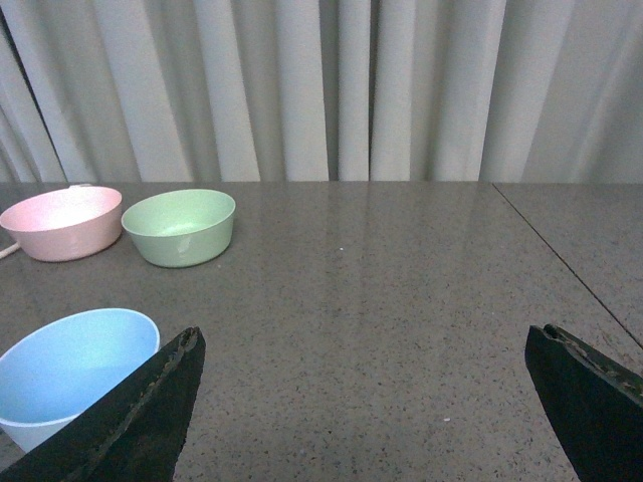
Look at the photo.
**Question:** L/R offset to the pink bowl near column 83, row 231 from the tips? A rough figure will do.
**Answer:** Looks like 258 mm left.

**Question:** what's the forward distance to the pink bowl from the fingertips along the approach axis
A rough figure will do.
**Answer:** 291 mm.

